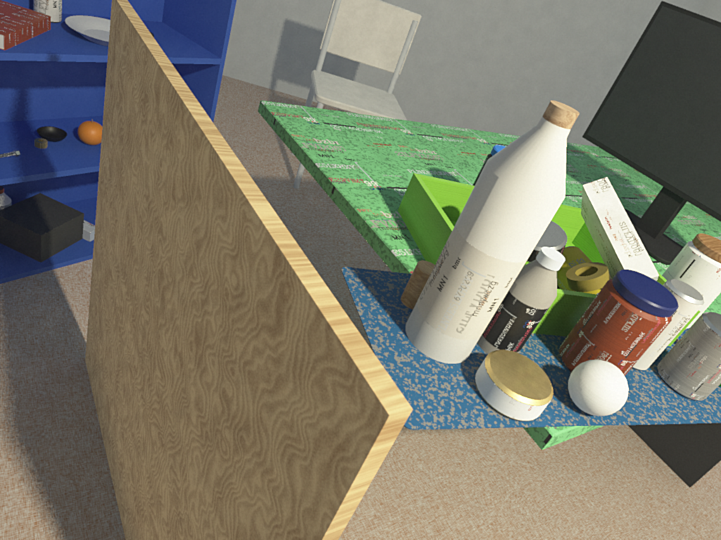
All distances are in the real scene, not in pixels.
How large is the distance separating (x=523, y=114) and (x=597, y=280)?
138.16 inches

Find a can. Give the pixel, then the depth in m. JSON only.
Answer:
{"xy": [513, 385], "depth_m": 0.603}

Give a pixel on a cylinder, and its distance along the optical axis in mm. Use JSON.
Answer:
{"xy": [417, 283], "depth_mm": 702}

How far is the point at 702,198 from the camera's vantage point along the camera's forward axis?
3.847 feet

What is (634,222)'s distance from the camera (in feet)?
4.327

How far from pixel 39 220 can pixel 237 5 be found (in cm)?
228.0

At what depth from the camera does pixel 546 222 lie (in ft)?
1.825

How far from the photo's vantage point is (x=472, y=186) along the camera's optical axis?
37.63 inches

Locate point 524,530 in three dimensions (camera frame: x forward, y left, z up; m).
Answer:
(1.434, -0.434, -0.691)

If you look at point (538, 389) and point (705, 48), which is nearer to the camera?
point (538, 389)

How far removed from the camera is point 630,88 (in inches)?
50.23

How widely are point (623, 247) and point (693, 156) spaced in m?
0.561

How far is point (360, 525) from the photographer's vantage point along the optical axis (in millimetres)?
1290

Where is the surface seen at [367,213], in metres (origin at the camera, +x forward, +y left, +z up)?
(0.909, -0.011, 0.095)

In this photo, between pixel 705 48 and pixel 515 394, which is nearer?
pixel 515 394

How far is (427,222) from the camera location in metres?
0.851

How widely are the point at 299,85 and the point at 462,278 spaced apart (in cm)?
336.5

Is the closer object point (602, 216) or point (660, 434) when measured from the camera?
point (602, 216)

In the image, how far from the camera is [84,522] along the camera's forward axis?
3.598ft
